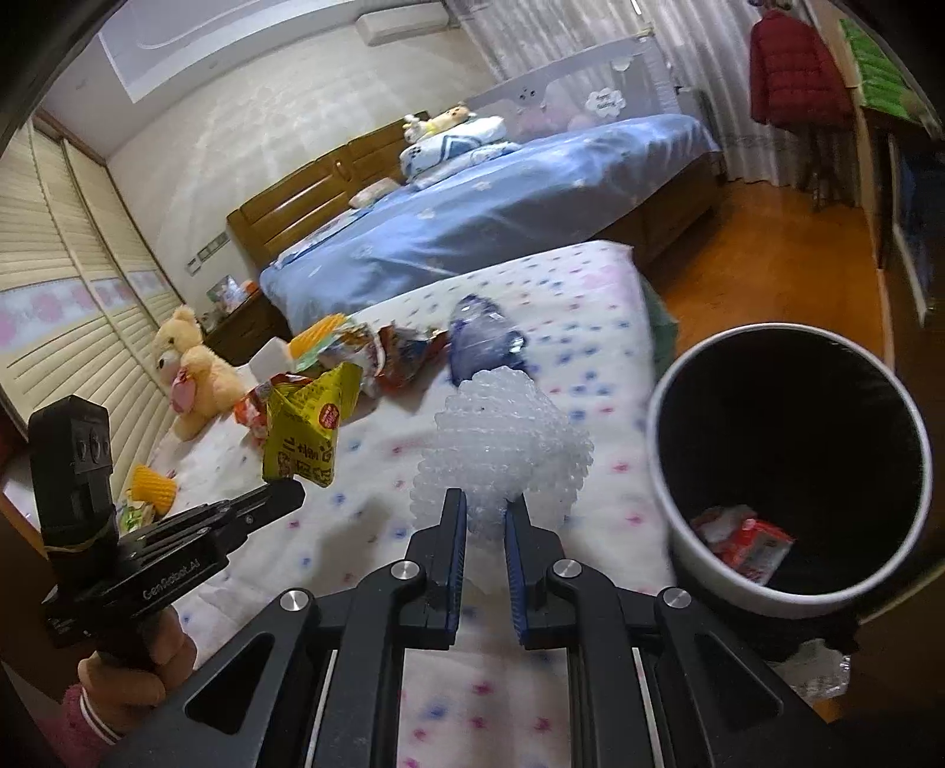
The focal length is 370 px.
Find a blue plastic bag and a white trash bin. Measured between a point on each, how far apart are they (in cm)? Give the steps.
Blue plastic bag: at (479, 343), depth ≈ 22.2 cm
White trash bin: at (709, 568), depth ≈ 12.8 cm
Difference across the image ≈ 15.1 cm
Depth difference = 22.2 − 12.8 = 9.4 cm
Straight-line distance = √(difference across the image² + depth difference²) = √(15.1² + 9.4²) = 17.8 cm
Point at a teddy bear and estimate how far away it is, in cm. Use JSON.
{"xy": [189, 367], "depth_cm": 45.7}
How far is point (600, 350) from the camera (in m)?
0.23
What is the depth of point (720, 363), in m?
0.22
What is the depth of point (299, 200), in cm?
198.7
